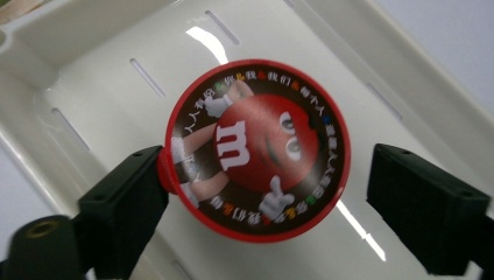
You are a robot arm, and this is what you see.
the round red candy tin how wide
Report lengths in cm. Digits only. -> 6.3
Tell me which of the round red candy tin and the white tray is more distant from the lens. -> white tray
